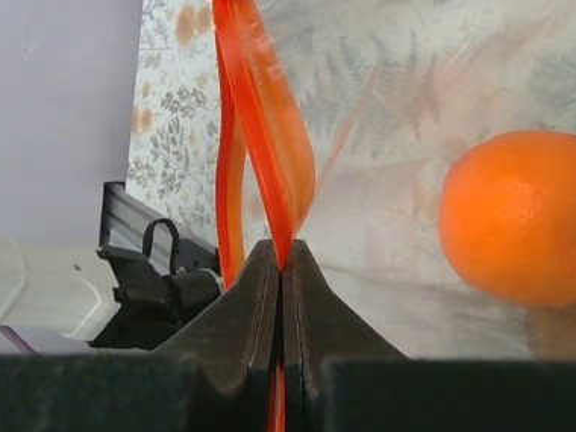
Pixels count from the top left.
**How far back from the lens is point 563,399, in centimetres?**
around 3.3 centimetres

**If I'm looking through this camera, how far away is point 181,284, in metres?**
around 0.575 metres

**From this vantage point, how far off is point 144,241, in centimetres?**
around 73.0 centimetres

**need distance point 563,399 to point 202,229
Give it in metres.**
around 0.631 metres

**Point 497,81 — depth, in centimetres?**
around 36.8 centimetres

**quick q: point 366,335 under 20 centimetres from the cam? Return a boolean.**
true

